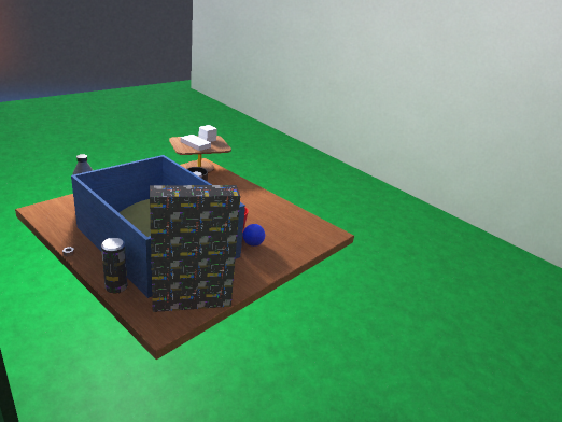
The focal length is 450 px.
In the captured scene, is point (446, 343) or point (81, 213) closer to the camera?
point (81, 213)

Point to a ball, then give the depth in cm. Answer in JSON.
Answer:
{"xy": [253, 235], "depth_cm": 129.6}

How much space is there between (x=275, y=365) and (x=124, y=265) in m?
1.254

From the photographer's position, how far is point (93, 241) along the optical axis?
4.089 feet

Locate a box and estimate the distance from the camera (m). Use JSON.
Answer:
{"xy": [195, 142], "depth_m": 1.682}

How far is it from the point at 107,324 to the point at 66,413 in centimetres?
50.4

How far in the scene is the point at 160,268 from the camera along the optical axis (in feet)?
3.235

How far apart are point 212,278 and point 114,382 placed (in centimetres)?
119.0

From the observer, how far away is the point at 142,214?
53.56 inches

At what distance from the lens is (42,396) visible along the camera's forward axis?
180.3 centimetres

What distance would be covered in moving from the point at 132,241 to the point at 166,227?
0.534 feet

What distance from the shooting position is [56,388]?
72.69 inches

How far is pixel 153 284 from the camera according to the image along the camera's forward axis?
1.002m

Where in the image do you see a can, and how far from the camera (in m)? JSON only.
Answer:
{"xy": [114, 265], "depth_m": 1.036}

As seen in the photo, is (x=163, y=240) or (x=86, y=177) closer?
(x=163, y=240)

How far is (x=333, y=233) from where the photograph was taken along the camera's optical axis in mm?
1461

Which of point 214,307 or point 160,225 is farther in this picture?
point 214,307

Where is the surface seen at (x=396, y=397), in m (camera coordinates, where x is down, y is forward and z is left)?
(0.839, 2.036, -0.519)

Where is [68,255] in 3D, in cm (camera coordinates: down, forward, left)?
(12.0, 118.2, 57.2)

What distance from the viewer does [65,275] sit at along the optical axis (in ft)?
8.123
